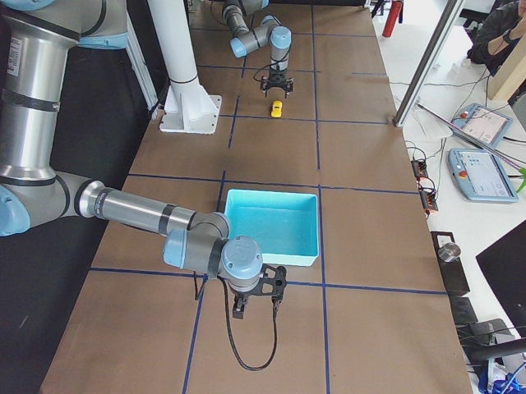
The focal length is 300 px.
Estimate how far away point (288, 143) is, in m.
1.385
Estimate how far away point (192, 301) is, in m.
0.979
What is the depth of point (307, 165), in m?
1.307
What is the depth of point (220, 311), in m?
0.961
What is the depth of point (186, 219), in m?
0.711
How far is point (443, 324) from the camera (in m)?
0.937
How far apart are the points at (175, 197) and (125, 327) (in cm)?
49.1
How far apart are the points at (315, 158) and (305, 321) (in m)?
0.677
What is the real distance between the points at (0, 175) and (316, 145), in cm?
110.0
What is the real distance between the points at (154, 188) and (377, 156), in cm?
96.1
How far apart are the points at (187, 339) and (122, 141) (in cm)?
94.3
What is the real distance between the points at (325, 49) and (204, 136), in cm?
97.9
